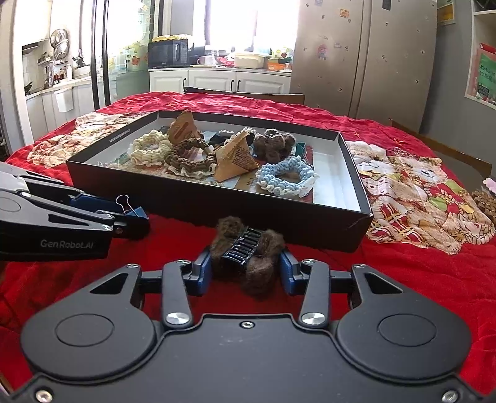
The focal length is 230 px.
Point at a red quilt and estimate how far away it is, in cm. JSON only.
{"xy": [434, 277], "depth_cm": 15.1}
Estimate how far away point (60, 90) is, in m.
1.987
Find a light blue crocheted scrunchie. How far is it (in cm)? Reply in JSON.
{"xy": [267, 179], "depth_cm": 23.7}
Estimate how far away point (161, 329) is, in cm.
5.2
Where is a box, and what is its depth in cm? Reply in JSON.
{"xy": [336, 219], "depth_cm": 16.6}
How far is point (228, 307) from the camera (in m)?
0.137
